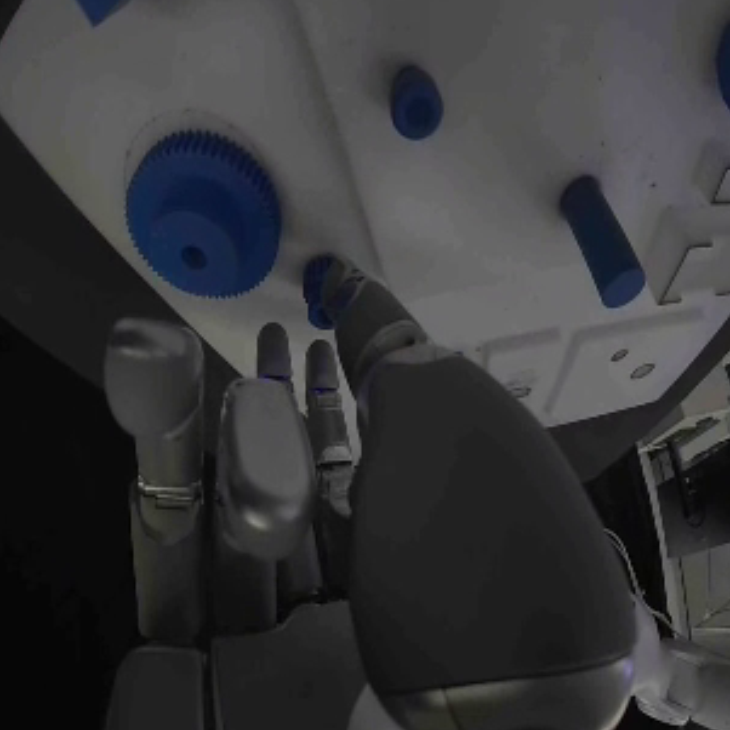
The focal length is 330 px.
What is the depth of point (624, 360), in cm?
20.9
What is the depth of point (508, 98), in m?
0.07
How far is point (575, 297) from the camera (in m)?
0.17
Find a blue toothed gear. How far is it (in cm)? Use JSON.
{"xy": [204, 212], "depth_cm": 9.1}
